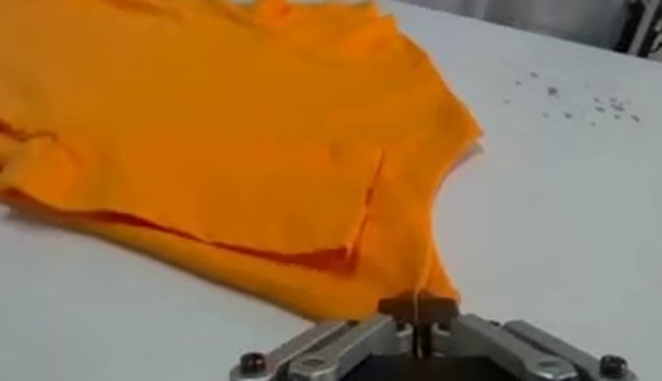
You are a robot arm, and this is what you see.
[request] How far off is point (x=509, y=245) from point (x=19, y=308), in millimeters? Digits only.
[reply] 215
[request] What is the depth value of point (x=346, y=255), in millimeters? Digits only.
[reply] 256
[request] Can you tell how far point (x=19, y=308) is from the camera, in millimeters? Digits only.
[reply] 217
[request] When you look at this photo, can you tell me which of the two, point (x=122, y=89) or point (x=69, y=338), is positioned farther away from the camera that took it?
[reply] point (x=122, y=89)
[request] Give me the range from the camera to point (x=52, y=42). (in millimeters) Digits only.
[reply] 403
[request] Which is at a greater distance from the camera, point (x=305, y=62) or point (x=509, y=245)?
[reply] point (x=305, y=62)
